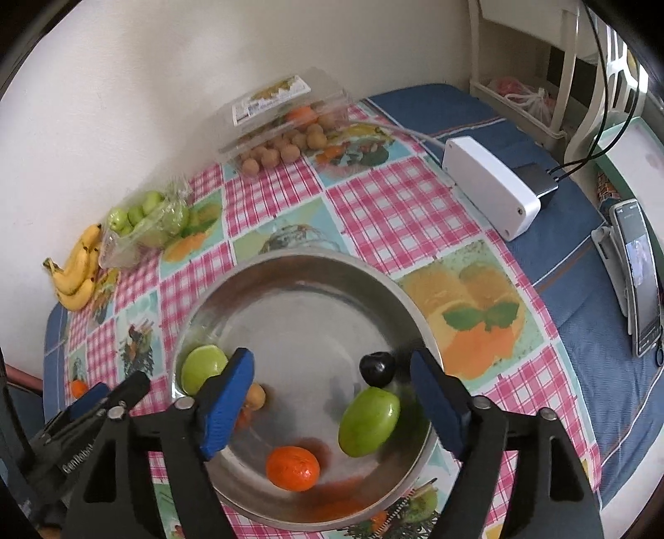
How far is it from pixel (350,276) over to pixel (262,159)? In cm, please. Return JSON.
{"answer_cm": 22.7}
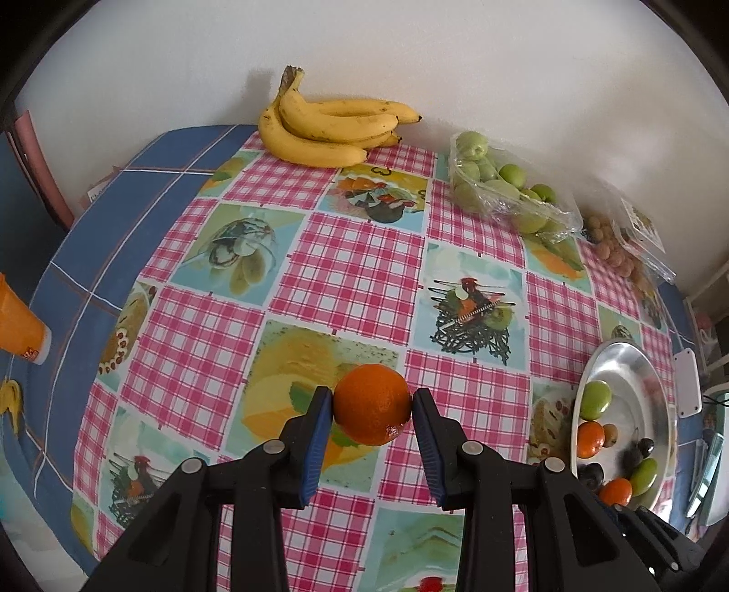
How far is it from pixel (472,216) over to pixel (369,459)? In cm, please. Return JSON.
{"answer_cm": 30.1}
